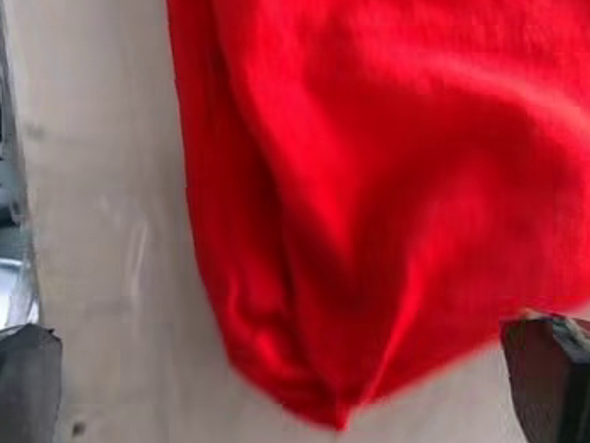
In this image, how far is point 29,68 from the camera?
144 millimetres

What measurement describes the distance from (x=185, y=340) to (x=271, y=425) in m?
0.025

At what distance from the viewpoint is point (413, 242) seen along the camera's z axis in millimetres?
125

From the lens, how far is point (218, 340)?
0.447 ft

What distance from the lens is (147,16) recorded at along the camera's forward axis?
15.6cm

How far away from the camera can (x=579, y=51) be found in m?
0.156

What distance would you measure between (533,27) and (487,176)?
0.042 meters

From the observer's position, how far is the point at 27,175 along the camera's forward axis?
0.136m

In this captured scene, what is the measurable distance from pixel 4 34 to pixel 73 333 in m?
0.070

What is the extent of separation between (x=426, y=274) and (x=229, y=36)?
2.44 inches

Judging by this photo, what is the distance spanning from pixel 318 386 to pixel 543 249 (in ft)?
0.164

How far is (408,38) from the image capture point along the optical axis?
14.1cm

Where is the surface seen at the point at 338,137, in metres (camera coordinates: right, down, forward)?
(0.008, -0.016, 0.132)

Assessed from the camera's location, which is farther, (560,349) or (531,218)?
(531,218)

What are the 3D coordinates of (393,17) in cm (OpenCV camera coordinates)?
(2.0, -4.2, 14.2)

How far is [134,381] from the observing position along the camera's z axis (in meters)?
0.129

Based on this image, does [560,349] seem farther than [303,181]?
No

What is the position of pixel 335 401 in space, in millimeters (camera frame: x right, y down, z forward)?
(7, 34, 123)

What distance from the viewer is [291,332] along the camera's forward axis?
12.7cm

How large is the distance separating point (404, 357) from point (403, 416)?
0.023 meters
